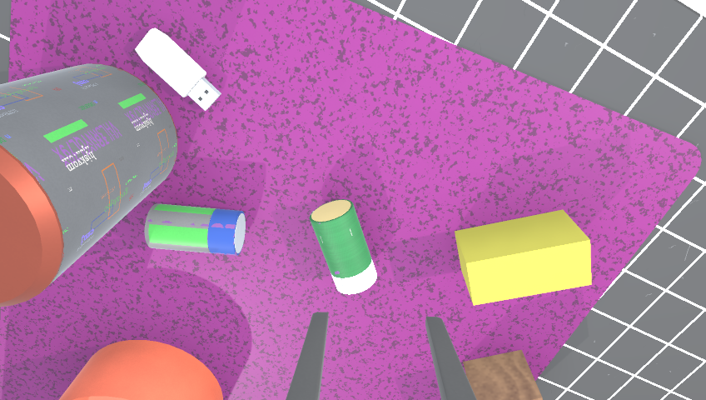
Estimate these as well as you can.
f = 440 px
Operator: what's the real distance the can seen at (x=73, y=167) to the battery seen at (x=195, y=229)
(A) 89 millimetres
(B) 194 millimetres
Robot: A
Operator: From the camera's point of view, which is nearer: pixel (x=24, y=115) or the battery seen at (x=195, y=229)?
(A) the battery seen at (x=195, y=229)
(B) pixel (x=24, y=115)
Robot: B
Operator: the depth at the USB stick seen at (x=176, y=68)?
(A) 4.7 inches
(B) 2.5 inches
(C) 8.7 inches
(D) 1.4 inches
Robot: C
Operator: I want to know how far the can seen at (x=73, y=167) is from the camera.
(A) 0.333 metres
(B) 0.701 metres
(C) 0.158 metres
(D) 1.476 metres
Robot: C
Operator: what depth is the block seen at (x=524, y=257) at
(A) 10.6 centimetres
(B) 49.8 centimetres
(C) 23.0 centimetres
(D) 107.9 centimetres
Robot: C
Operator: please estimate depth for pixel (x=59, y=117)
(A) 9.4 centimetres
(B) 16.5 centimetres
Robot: B
